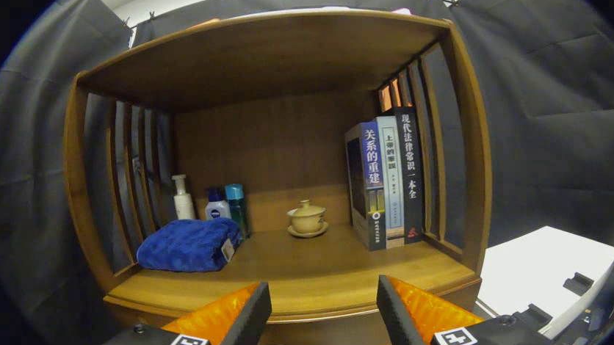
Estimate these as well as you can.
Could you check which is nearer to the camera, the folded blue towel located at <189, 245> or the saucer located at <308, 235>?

The folded blue towel is in front.

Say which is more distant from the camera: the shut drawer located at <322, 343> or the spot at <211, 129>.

The more distant is the spot at <211, 129>.

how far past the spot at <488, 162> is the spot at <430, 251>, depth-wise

0.112 m.

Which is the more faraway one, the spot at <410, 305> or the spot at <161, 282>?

My answer is the spot at <161, 282>.

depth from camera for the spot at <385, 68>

Its depth is about 0.418 m.

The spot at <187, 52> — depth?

The camera is 0.277 m from the spot at <187, 52>.

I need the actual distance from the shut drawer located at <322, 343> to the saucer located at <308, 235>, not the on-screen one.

Estimated: 0.272 m.

